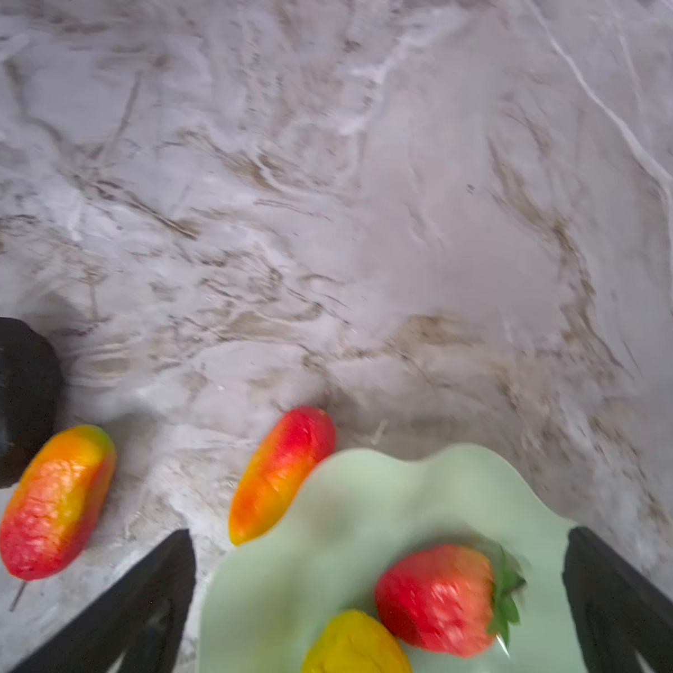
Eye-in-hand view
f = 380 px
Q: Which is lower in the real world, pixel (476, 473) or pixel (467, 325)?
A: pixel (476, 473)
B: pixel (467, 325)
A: B
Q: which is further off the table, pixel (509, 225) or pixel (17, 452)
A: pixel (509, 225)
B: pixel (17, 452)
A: B
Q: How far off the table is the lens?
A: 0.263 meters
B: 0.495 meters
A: A
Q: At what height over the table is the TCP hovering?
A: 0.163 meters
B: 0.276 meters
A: A
